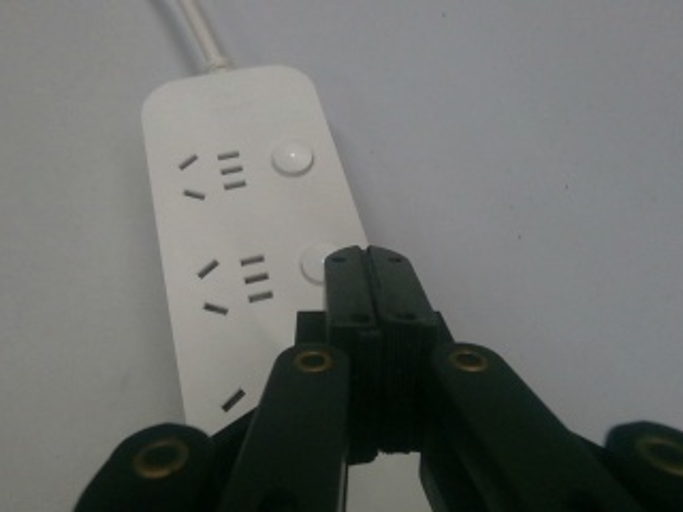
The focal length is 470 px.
Q1. How far does point (509, 114) lie from the point of view of this shot?
A1. around 23.0 centimeters

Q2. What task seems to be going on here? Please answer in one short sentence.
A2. The gripper seems to be reaching to press a button on the power strip.

Q3. What's the range from the camera to the white power strip at (246, 214)?
A3. around 15.5 centimeters

Q4. If I'm looking through this camera, how far away is point (218, 346)?
A4. around 13.7 centimeters

Q5. Less than 10 centimeters from the camera: is that where point (669, 240) is? (Y/N)
A5. N

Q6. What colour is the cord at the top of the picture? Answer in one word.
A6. White

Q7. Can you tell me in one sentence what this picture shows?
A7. A dark robotic gripper with its jaws closed is held over a white power strip with round buttons, lying on a plain pale surface.

